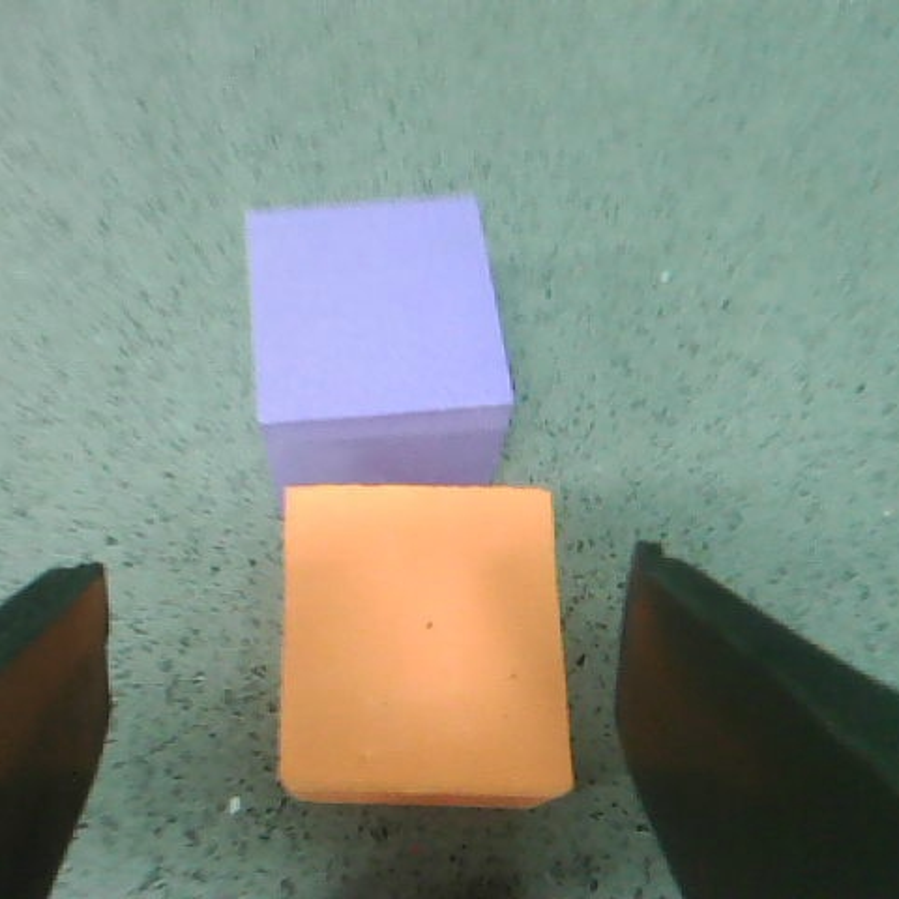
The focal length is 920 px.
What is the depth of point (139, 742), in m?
0.237
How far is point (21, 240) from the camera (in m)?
0.311
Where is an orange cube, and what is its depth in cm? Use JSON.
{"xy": [422, 628], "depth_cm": 19.1}
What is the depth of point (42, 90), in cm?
34.2
